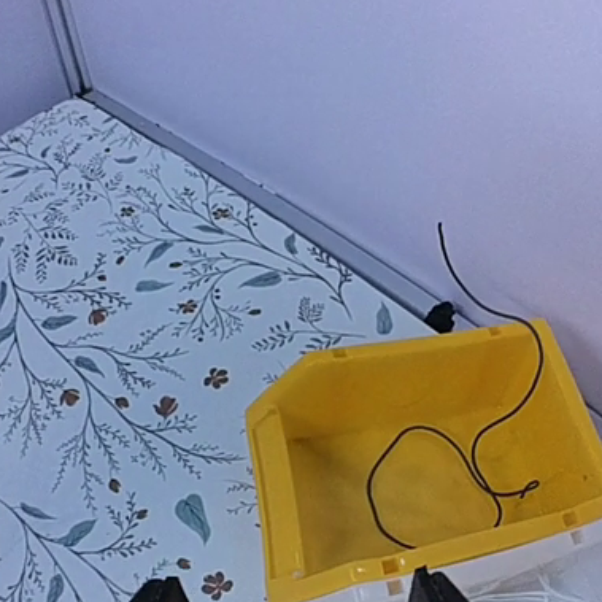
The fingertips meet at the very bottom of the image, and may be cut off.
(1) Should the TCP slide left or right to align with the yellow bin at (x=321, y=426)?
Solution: Right
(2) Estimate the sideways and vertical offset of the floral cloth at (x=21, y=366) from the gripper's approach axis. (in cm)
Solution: 20.6 cm left, then 10.6 cm down
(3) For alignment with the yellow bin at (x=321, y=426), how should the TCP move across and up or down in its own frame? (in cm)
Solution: 2.1 cm right, then 10.6 cm down
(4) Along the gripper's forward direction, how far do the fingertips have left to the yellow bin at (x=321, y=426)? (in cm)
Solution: 20.3 cm
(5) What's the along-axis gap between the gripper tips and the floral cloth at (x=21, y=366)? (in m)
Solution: 0.274 m
